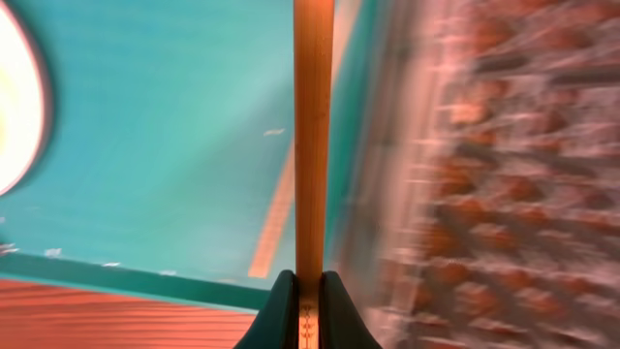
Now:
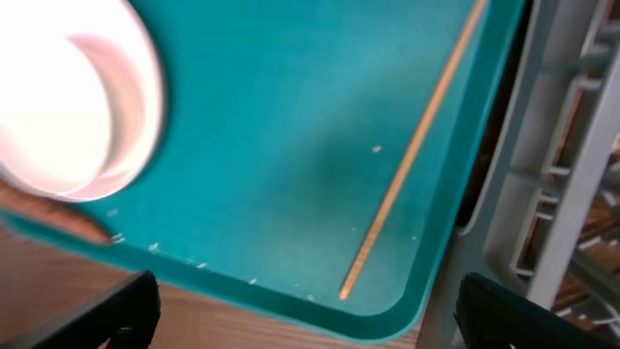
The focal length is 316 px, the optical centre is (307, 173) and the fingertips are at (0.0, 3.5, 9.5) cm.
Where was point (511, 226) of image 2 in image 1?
[392, 190]
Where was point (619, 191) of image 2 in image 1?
[486, 159]
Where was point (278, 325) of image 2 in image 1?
[201, 312]
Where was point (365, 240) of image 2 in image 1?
[267, 219]
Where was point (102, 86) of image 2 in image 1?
out of view
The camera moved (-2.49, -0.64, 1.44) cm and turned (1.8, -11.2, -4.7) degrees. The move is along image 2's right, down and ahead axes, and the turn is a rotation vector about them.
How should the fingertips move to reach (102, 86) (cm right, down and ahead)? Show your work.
Same point in image 1: out of view, so can't triangulate
Depth ≈ 20.8 cm
Right of the camera ≈ -13.7 cm
Down from the camera ≈ -5.8 cm
Offset = (right, down, depth) - fingertips = (-13.7, -5.8, 20.8) - (0.0, 3.5, 9.5) = (-13.7, -9.3, 11.3) cm
Between the fingers? no
